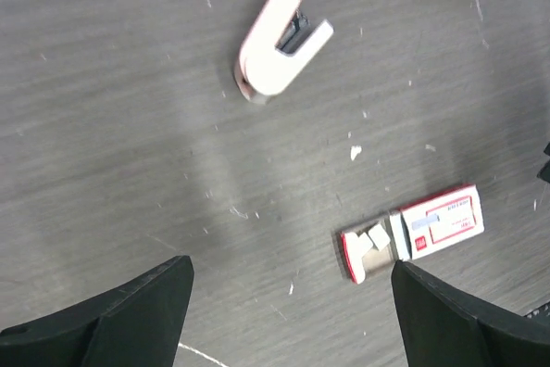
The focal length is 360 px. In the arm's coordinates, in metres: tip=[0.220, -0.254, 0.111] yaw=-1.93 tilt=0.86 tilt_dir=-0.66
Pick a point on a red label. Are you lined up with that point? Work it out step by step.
Red label: at (420, 241)
Where the gripper would land if it went straight down: (244, 239)
Error right in the image: about 0.130 m
Error up in the image: about -0.004 m
Image right, in the arm's axes = (cos(yaw), sin(yaw)) = (cos(-1.93), sin(-1.93)) = (-0.352, -0.936)
Image up, in the arm's axes = (-sin(yaw), cos(yaw)) = (0.936, -0.352)
Move = error right * image right + error up * image up = 0.130 * (-0.352, -0.936) + (-0.004) * (0.936, -0.352) = (-0.050, -0.120) m
Target = tip + move = (0.220, -0.254) + (-0.050, -0.120) = (0.170, -0.374) m
Distance to move = sqrt((-0.050)^2 + (-0.120)^2) = 0.130 m
Lined up (within 0.02 m)? 0.130 >= 0.02, so no
